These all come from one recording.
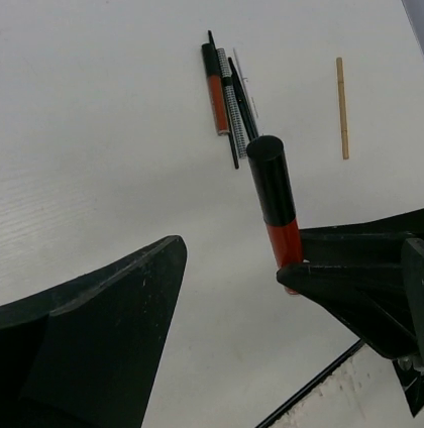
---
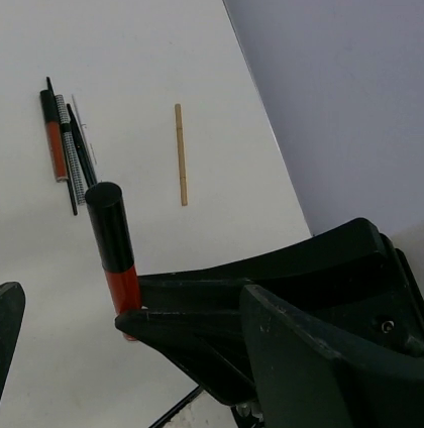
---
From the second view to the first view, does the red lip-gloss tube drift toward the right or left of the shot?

Right

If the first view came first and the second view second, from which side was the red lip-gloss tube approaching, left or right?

Right

